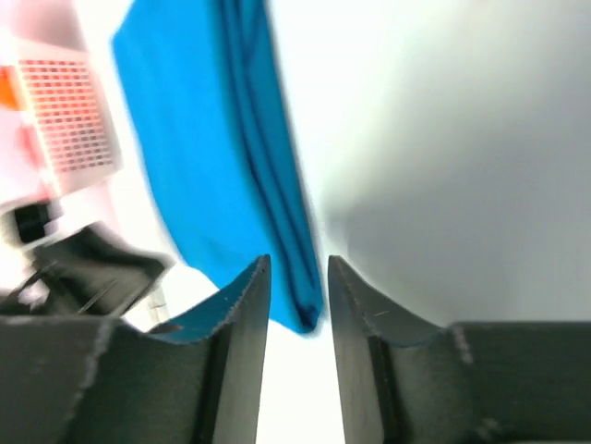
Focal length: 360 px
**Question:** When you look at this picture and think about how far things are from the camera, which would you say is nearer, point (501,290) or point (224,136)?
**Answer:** point (501,290)

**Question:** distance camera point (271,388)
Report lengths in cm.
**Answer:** 26.9 centimeters

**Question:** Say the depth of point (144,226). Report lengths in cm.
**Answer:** 50.6 centimeters

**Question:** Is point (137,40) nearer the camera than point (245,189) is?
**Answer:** no

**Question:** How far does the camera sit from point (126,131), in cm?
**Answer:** 43.7 centimeters

